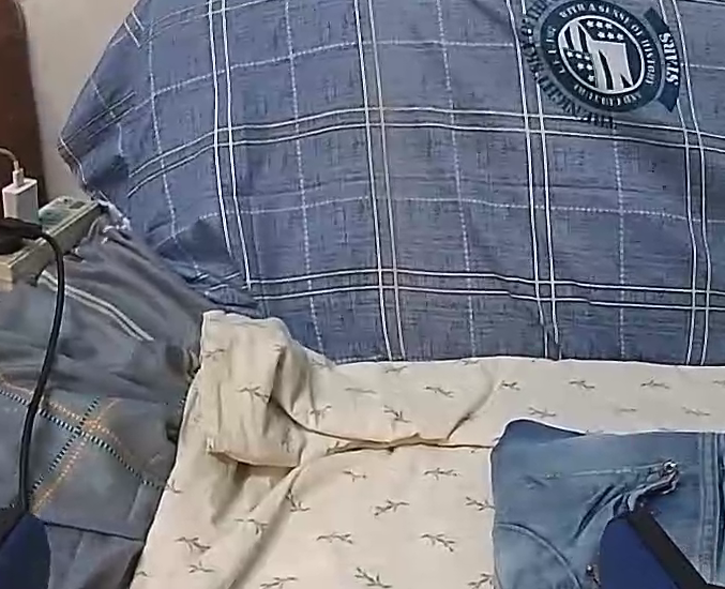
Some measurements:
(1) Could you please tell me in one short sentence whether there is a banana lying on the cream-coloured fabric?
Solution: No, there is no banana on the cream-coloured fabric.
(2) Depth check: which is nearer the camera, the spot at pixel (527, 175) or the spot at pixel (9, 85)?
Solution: The spot at pixel (527, 175).
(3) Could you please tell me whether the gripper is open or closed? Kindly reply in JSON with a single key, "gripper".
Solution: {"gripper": "open"}
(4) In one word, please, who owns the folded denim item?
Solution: Unknown
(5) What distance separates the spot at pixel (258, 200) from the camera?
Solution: 63.2 cm.
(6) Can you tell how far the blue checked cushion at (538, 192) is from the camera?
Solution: 58.3 cm.
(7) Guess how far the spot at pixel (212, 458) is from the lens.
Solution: 47.5 cm.
